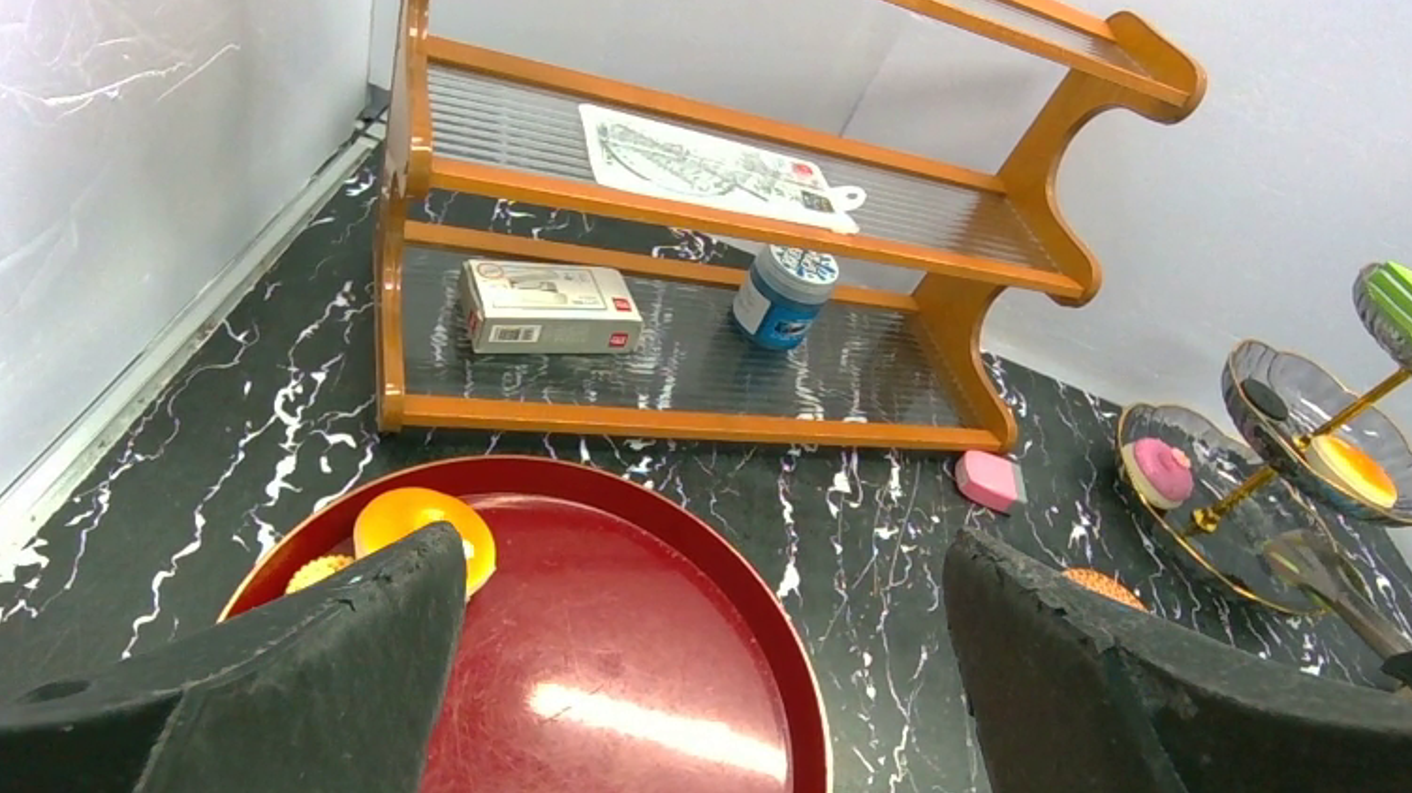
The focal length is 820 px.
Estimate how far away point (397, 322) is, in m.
0.485
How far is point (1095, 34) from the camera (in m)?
0.578
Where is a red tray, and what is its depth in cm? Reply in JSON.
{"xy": [627, 758], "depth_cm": 40.7}
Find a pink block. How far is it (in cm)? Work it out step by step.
Pixel: (986, 476)
Edges: (955, 469), (1025, 492)
Size in the image = √((1025 - 955)² + (492 - 469)²) = 74 px
Actual size ≈ 5.9 cm
Distance from the camera = focal length · actual size / size in the image = 820 · 5.9 / 74 = 65.4 cm
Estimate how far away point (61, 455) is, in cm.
40.6
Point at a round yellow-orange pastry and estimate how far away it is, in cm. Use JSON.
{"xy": [393, 510], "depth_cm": 40.5}
